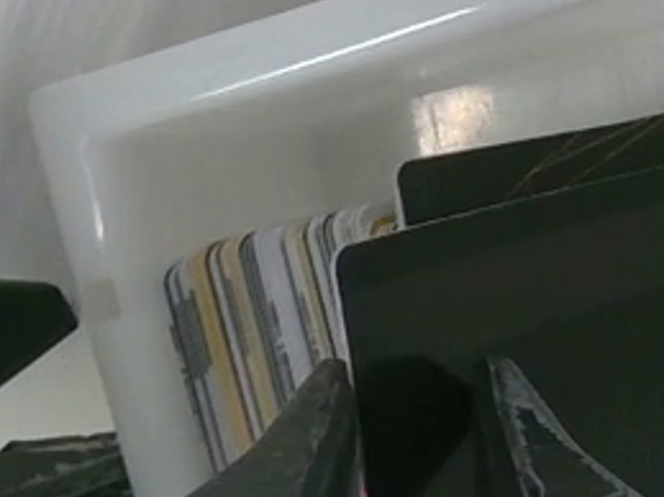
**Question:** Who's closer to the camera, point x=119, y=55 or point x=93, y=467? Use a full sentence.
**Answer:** Of point x=119, y=55 and point x=93, y=467, the shallower in depth is point x=93, y=467.

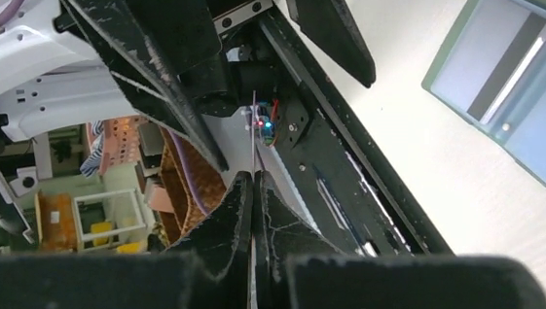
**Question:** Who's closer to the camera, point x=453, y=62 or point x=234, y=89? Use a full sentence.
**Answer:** Of point x=453, y=62 and point x=234, y=89, the shallower in depth is point x=453, y=62.

